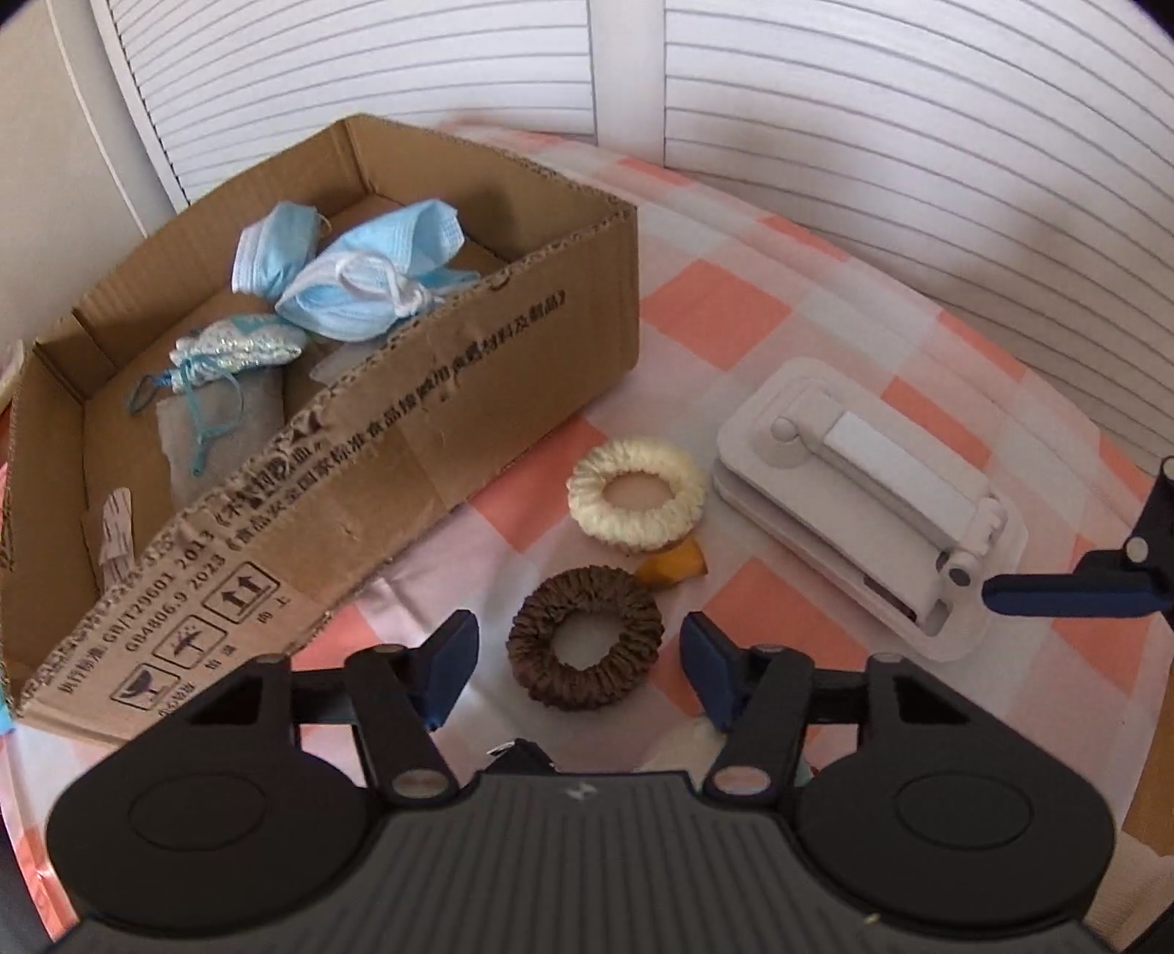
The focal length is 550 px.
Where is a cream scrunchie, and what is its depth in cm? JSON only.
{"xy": [605, 521], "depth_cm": 17.9}
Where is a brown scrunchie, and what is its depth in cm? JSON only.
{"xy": [556, 684], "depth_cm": 15.1}
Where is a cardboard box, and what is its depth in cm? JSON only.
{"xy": [234, 577], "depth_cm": 12.8}
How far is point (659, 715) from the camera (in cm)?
15.6
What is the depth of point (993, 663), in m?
0.15
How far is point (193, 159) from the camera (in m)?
0.52
